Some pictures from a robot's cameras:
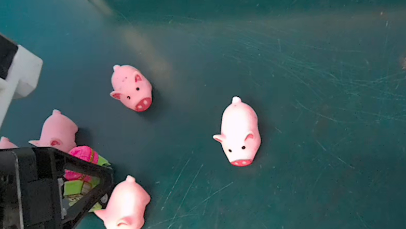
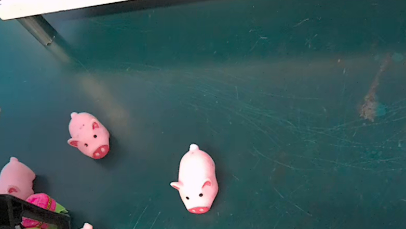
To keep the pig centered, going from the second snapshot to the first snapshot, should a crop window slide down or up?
up
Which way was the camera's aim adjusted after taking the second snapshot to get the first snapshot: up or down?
down
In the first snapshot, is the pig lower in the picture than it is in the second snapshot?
no
